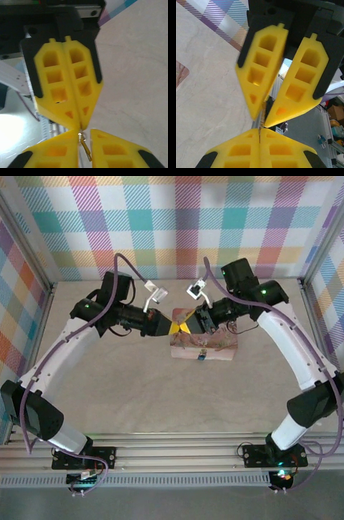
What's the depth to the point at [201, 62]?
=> 0.505 meters
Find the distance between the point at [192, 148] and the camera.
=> 0.350 meters
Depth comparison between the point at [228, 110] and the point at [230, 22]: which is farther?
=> the point at [230, 22]
